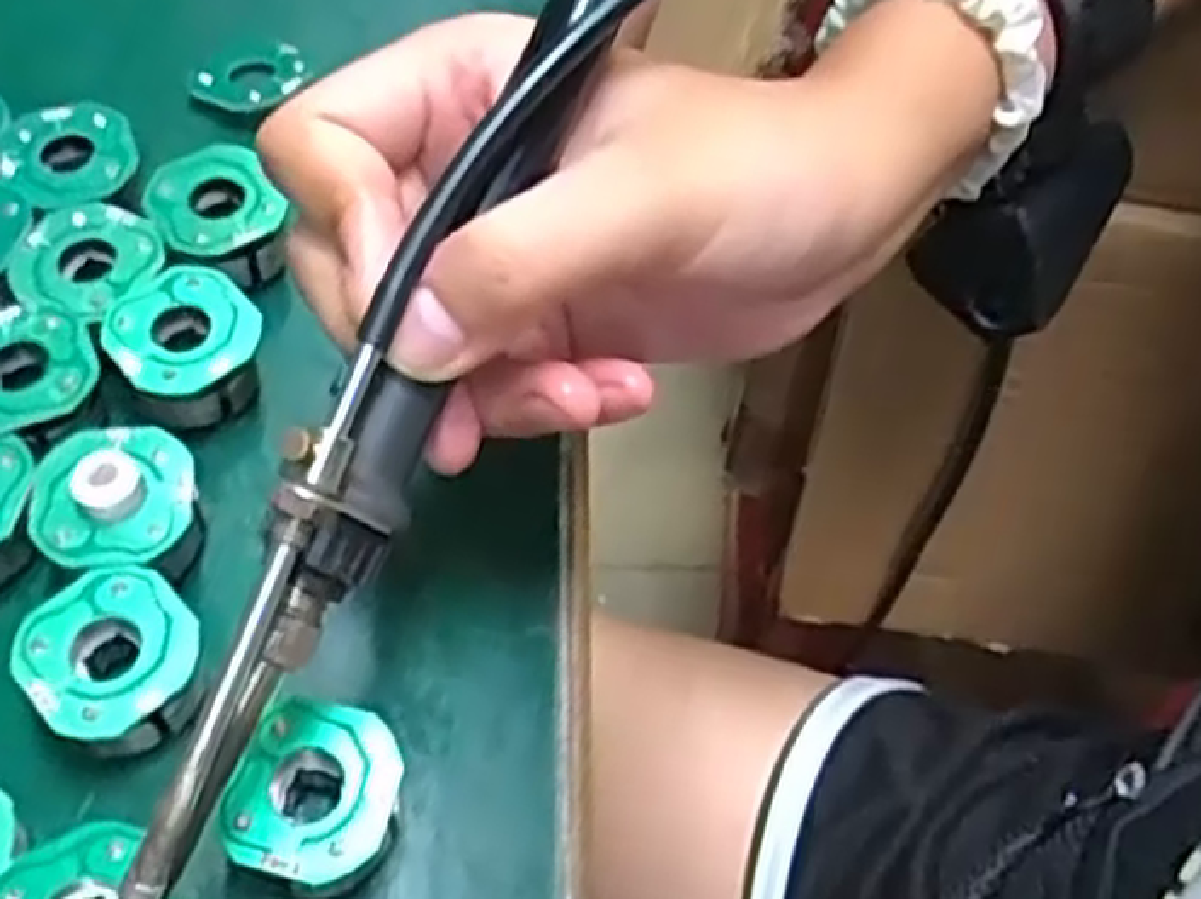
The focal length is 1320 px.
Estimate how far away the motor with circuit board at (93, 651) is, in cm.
24.7
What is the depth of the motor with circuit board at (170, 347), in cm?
28.8
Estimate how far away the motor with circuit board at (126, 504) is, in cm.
26.1
